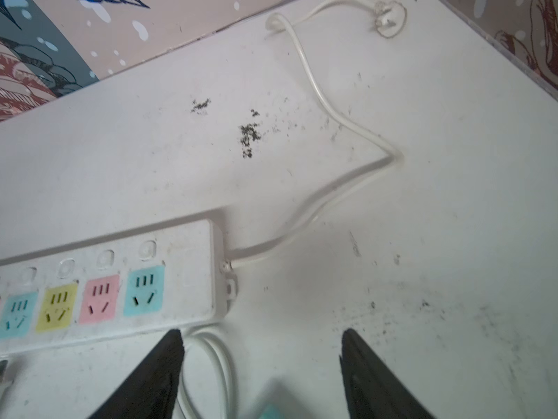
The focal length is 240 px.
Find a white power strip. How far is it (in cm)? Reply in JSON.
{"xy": [144, 282], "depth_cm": 19.6}
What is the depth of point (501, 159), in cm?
20.5
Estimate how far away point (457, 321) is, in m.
0.17
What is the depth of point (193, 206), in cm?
25.3
